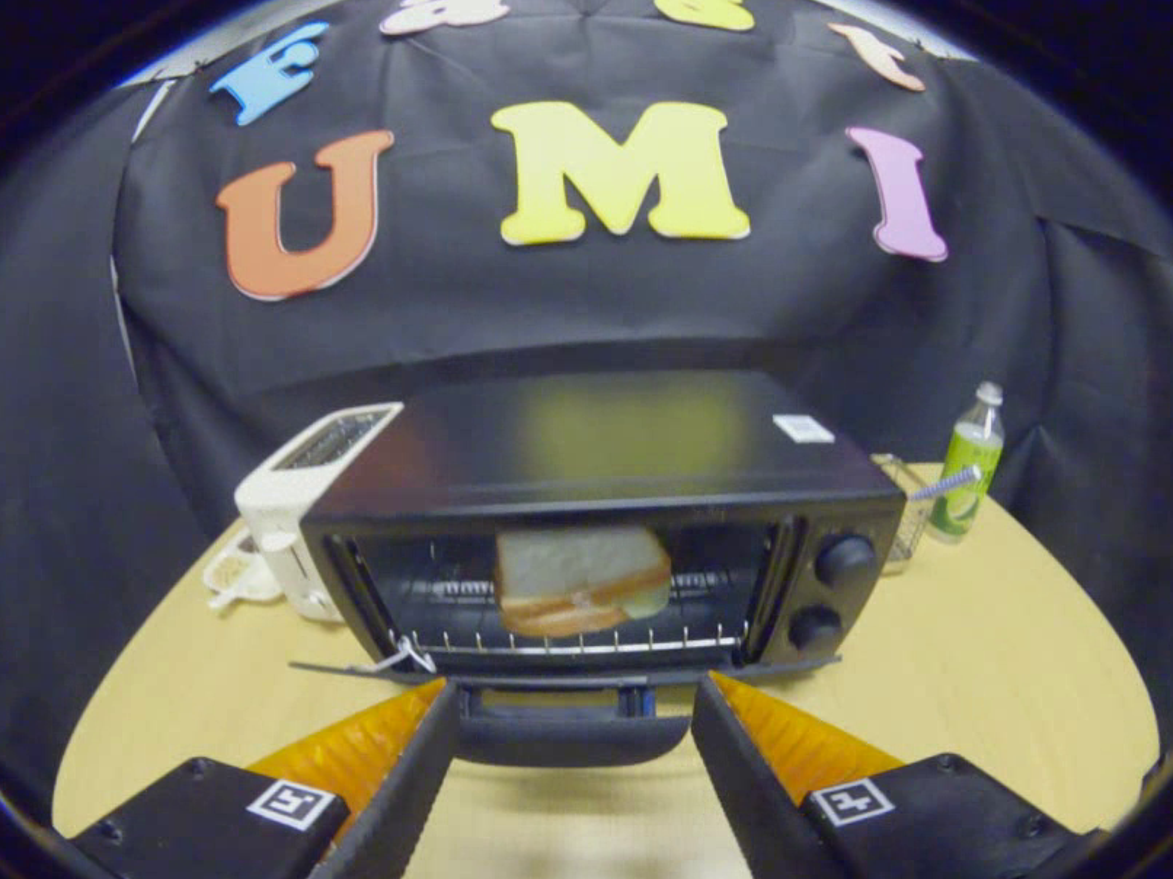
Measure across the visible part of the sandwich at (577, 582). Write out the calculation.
Physical size ≈ 10.4 cm
Endpoints: (496, 587), (670, 577)
Size in the image = √((670 - 496)² + (587 - 577)²) = 174 px
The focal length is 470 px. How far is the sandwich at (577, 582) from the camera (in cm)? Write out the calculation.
Distance = focal length × physical size / size in the image = 470 × 10.4 / 174 = 28.1 cm
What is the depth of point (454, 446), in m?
0.28
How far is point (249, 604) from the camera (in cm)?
40.0
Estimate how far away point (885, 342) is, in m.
0.63
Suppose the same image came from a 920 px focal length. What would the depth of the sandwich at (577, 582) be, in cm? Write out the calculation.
Distance = focal length × physical size / size in the image = 920 × 10.4 / 174 = 55.0 cm
